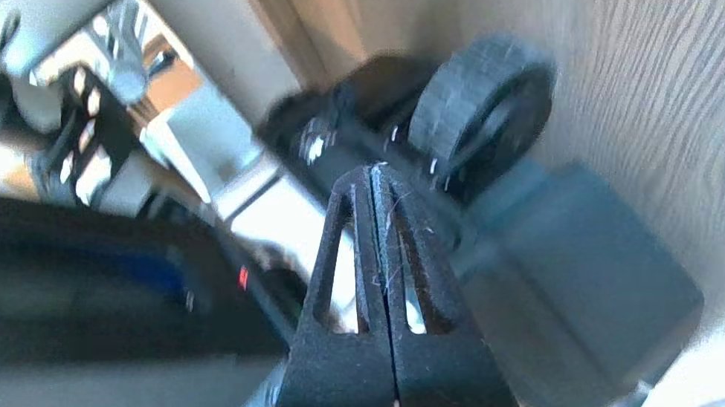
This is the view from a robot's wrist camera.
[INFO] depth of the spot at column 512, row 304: 362 millimetres.
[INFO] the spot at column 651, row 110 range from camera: 366 millimetres.
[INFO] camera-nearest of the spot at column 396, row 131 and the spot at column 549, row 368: The spot at column 549, row 368.
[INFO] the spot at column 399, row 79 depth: 515 millimetres.
